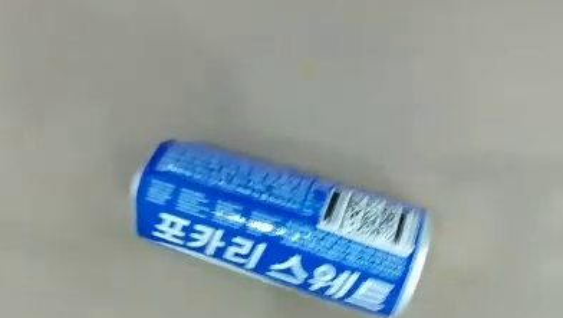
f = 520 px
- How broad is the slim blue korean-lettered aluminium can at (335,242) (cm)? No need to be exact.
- Just about 5 cm.
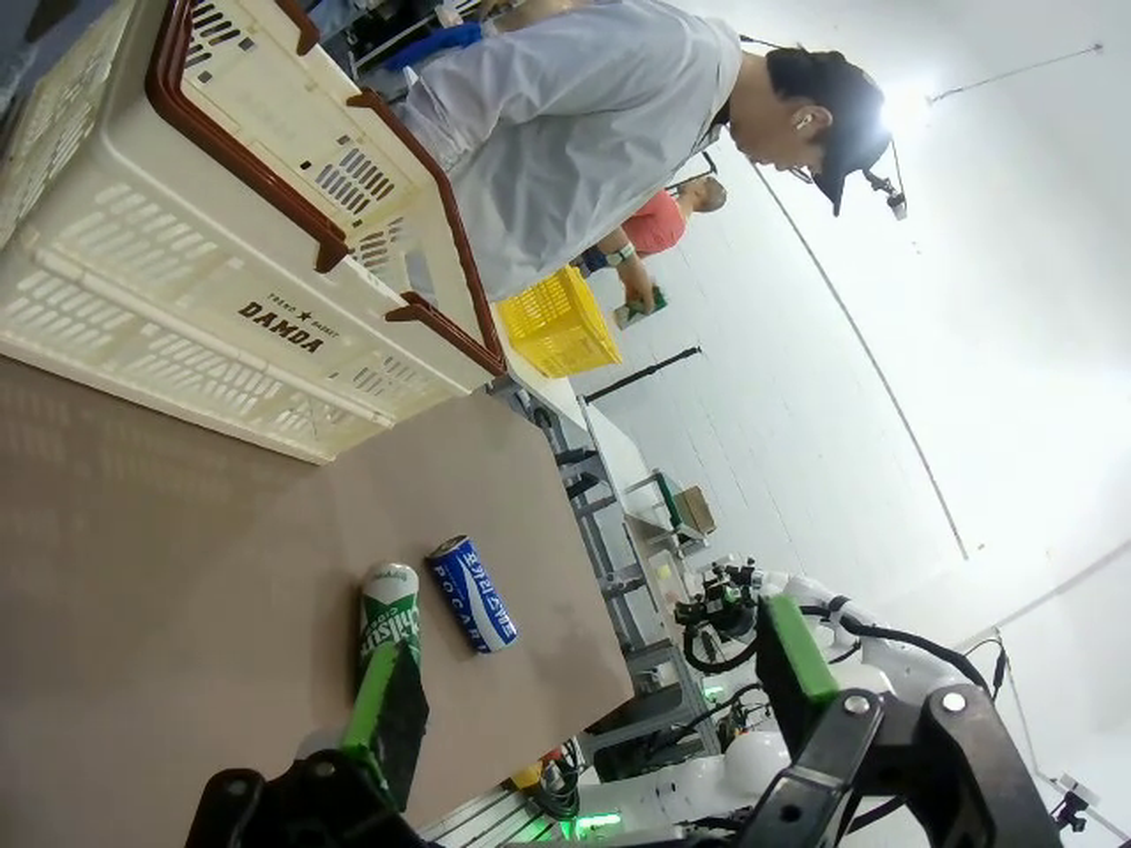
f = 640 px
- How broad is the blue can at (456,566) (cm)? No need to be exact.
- Just about 5 cm.
